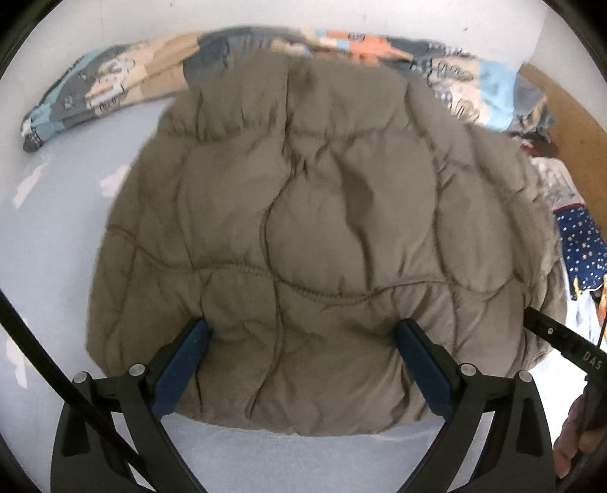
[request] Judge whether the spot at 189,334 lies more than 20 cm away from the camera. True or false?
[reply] False
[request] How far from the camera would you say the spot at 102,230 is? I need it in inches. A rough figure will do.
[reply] Approx. 8 in
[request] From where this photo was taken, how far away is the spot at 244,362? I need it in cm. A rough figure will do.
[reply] Approx. 10 cm
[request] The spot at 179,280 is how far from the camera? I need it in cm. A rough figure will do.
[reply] Approx. 12 cm
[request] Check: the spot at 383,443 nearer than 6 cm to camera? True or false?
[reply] False
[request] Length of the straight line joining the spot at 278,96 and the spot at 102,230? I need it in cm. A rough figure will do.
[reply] Approx. 24 cm
